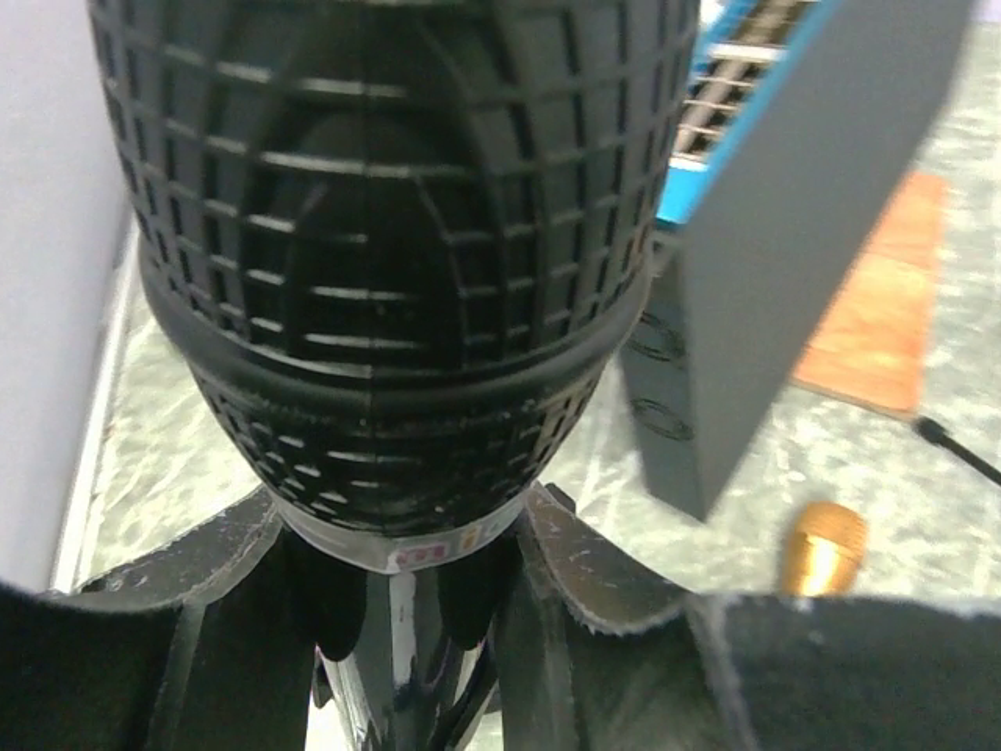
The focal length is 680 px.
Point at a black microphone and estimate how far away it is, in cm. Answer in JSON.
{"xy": [391, 266], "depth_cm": 5.5}
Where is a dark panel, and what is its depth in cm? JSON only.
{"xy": [800, 235], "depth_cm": 36.1}
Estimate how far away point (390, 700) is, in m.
0.121
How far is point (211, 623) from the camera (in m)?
0.065
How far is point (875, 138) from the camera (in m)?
0.413
